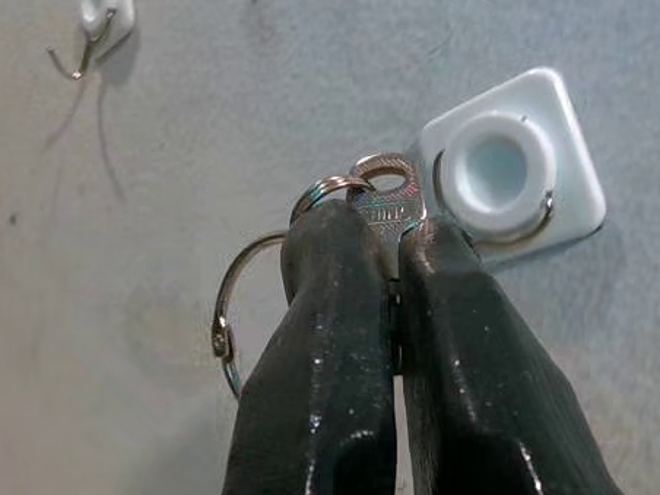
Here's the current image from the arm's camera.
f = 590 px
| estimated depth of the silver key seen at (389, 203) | 128 millimeters. |
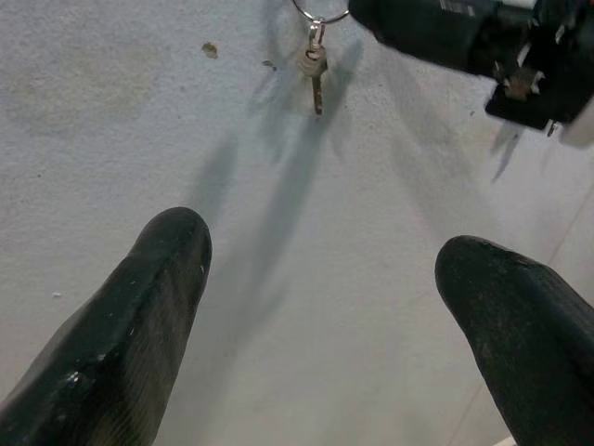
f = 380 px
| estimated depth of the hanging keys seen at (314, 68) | 226 millimeters. |
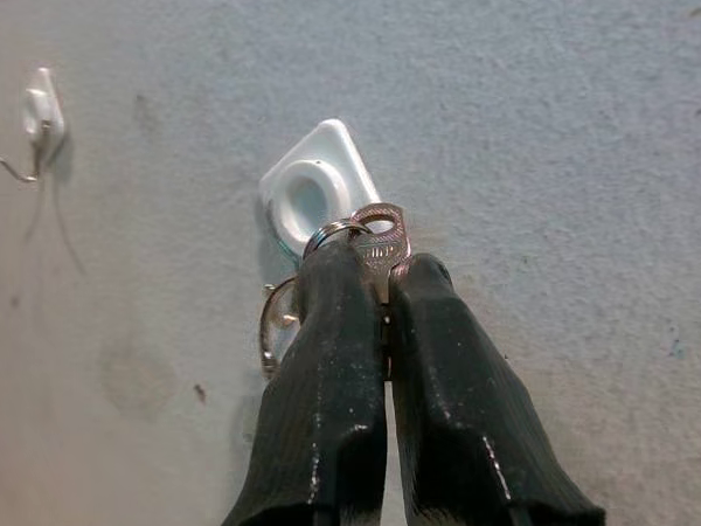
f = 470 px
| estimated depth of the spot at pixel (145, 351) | 244 millimeters. |
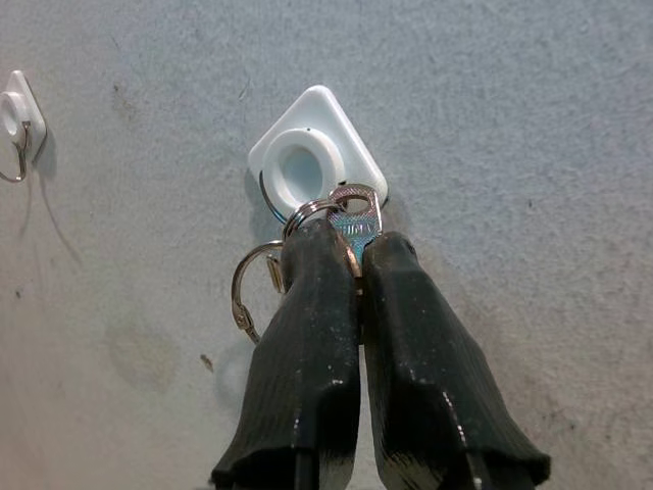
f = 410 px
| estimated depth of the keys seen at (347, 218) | 124 millimeters. |
